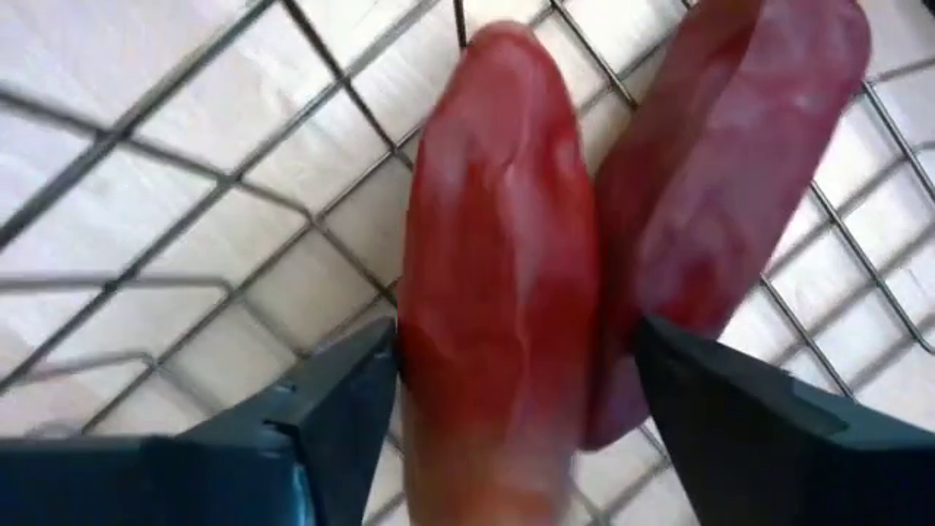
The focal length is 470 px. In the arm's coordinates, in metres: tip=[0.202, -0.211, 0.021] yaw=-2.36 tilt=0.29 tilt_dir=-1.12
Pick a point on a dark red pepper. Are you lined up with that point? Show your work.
Dark red pepper: pixel (709, 165)
Going straight down, the gripper lands at: (512, 342)
Error right in the picture: about 0.042 m
Error up in the picture: about 0.040 m
Picture right, in the arm's axes = (cos(yaw), sin(yaw)) = (cos(-2.36), sin(-2.36)) = (-0.710, -0.704)
Picture up, in the arm's axes = (-sin(yaw), cos(yaw)) = (0.704, -0.710)
Move = error right * picture right + error up * picture up = 0.042 * (-0.710, -0.704) + 0.040 * (0.704, -0.710) = (-0.002, -0.058) m
New position = tip + move = (0.202, -0.211) + (-0.002, -0.058) = (0.200, -0.269) m
Distance to move = sqrt((-0.002)^2 + (-0.058)^2) = 0.058 m
Lined up (within 0.02 m)? 0.058 >= 0.02, so no
